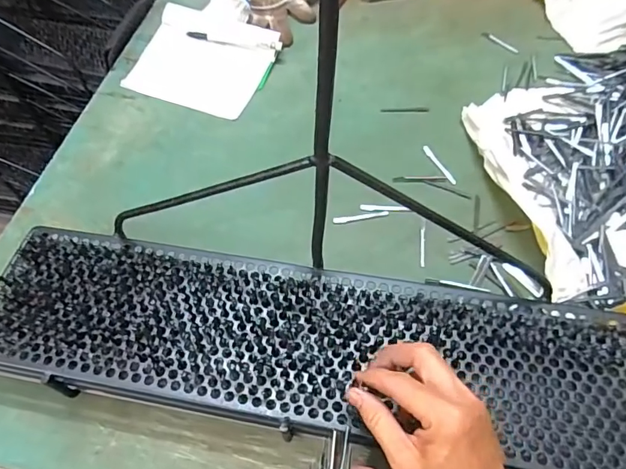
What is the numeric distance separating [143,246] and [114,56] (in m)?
0.41

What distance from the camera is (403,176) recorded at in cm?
58.6

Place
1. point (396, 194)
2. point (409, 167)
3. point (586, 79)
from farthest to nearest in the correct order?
point (586, 79)
point (409, 167)
point (396, 194)

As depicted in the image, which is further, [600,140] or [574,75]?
[574,75]

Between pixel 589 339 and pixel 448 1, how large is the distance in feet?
1.99

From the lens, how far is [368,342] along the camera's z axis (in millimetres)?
394

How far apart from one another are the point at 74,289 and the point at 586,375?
18.09 inches

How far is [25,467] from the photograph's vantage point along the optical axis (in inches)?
15.65

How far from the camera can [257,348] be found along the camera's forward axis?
39.2 centimetres

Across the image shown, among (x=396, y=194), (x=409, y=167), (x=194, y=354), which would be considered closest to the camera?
(x=396, y=194)

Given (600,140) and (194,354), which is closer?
(194,354)

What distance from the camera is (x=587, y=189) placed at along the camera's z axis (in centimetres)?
56.4

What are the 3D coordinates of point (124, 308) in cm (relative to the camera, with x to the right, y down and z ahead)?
(-17.5, 6.9, 40.6)

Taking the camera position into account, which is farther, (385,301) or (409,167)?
(409,167)

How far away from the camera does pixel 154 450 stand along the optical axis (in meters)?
0.41

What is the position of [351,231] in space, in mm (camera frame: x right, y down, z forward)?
(45, -3, 535)

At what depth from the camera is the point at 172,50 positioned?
702 mm

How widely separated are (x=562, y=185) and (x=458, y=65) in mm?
247

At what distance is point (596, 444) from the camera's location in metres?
0.36

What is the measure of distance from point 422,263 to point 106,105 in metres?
0.50

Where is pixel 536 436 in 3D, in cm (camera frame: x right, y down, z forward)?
(17.4, 15.9, 36.2)

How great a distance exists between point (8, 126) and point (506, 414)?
140.1cm

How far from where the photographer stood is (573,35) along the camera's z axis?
722 mm
